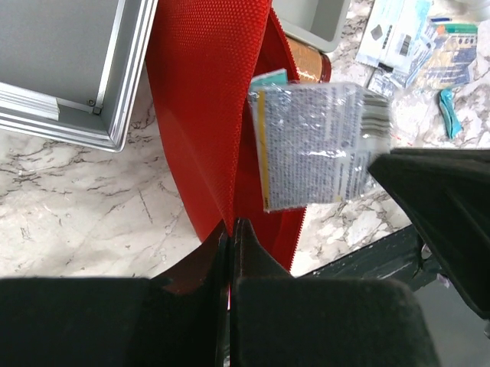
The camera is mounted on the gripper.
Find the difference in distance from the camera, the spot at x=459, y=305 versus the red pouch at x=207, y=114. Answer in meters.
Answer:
It's 0.449 m deeper.
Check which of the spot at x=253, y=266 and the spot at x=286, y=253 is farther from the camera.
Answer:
The spot at x=286, y=253 is farther.
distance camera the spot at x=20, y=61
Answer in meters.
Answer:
0.179 m, roughly.
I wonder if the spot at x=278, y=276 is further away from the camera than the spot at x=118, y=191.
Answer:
no
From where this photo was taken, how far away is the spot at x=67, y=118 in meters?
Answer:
0.106 m from the camera.
